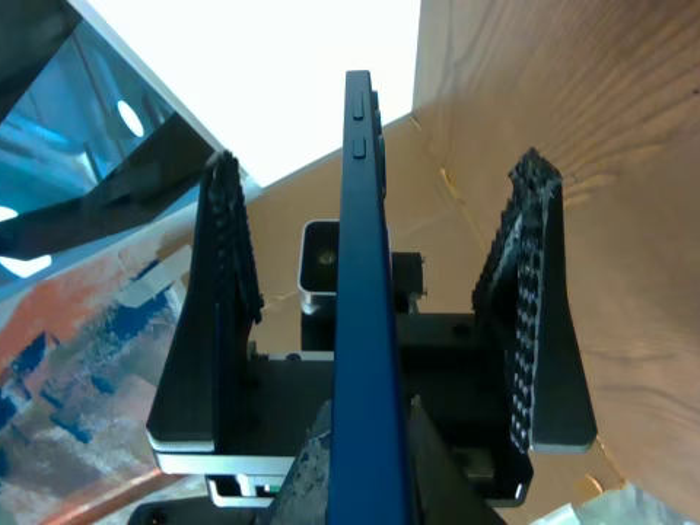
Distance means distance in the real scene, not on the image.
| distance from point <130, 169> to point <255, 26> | 38 cm. |
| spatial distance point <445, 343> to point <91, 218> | 92 cm. |
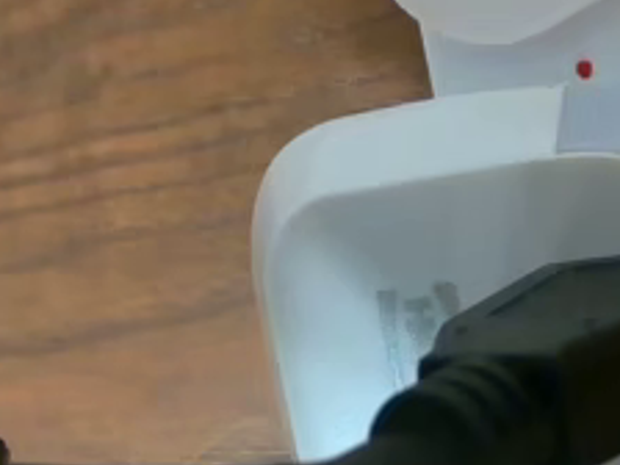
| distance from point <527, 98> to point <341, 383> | 4 cm. |
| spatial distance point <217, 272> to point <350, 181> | 9 cm. |
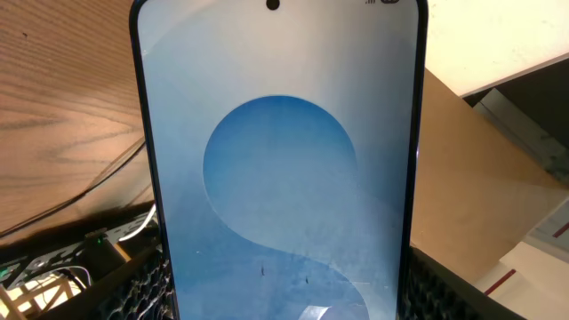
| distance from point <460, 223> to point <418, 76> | 93 cm. |
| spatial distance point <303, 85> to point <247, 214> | 4 cm. |
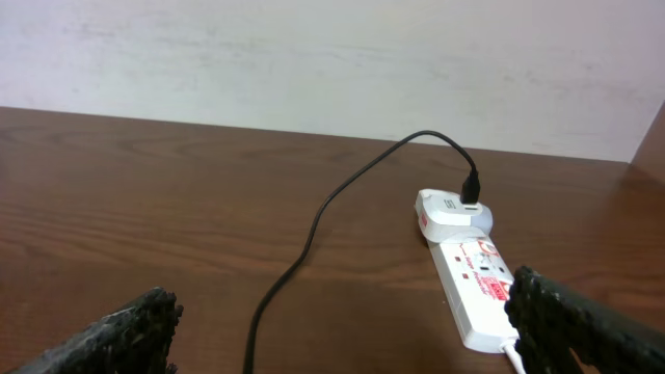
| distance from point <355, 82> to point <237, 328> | 44 cm. |
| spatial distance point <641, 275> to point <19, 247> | 64 cm. |
